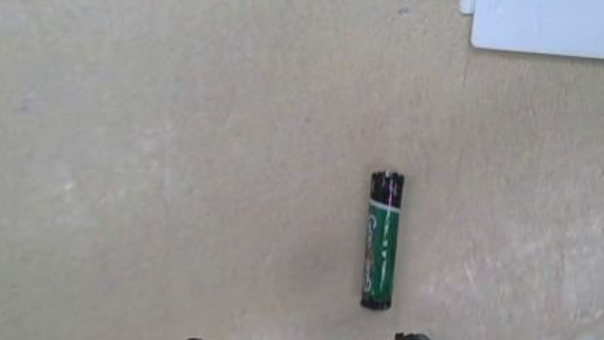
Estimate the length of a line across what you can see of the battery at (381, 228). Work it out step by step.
True size ≈ 4.5 cm
Opposite edges: (373, 309), (388, 170)
Size in pixels = sqrt((388 - 373)^2 + (309 - 170)^2) = 140 px
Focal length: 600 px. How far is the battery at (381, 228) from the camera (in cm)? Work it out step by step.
Distance = focal length * true size / size in pixels = 600 * 4.5 / 140 = 19.3 cm
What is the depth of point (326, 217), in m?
0.191
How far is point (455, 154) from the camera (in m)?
0.186
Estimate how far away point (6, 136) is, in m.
0.186
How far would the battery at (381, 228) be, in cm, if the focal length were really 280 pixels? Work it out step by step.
Distance = focal length * true size / size in pixels = 280 * 4.5 / 140 = 9.0 cm
